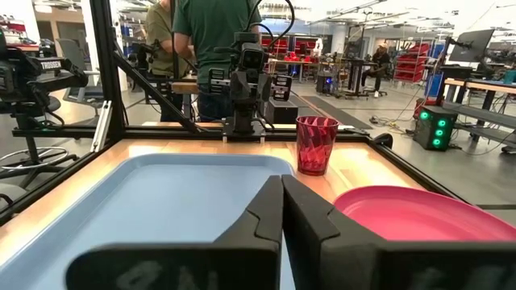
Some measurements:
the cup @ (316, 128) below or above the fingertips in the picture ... Above.
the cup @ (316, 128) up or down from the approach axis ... Down.
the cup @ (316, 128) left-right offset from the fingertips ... Right by 4 inches.
